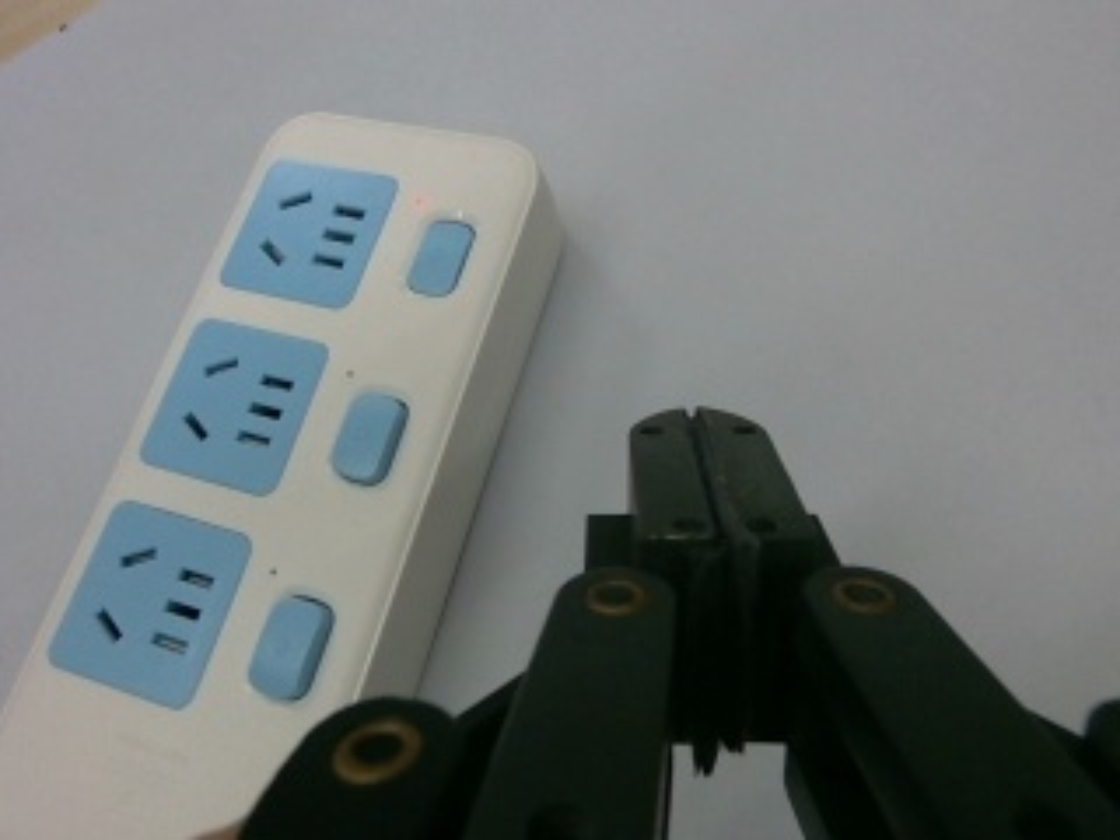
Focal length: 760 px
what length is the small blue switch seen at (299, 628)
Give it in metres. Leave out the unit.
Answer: 0.02
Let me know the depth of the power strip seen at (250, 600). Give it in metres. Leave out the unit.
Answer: 0.15
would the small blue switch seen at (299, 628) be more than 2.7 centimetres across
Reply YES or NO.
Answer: NO.
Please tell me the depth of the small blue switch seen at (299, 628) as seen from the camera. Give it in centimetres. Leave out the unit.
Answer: 14
